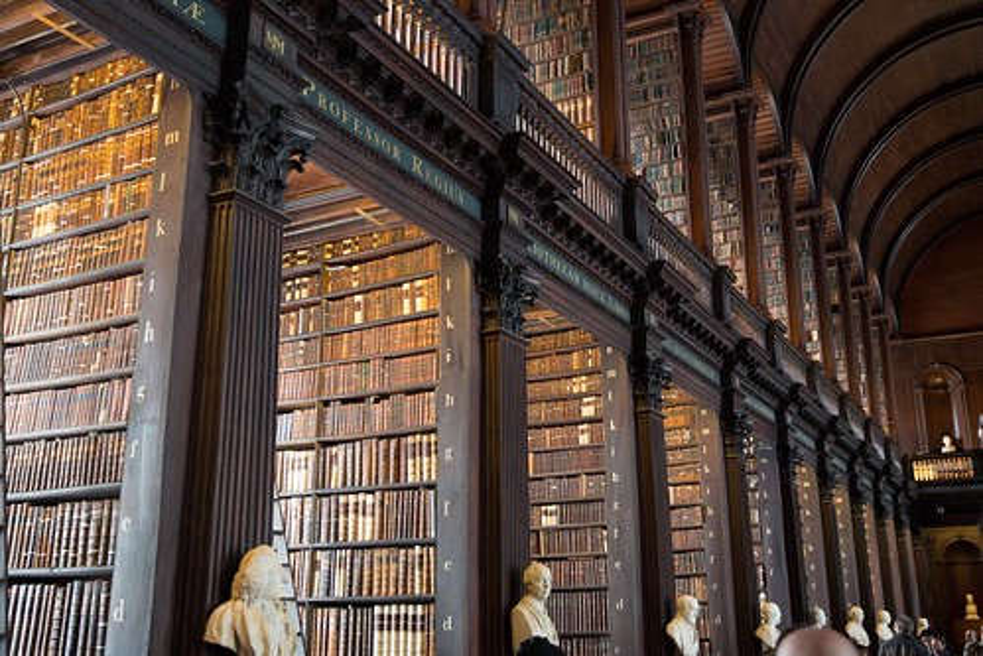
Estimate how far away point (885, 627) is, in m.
13.160
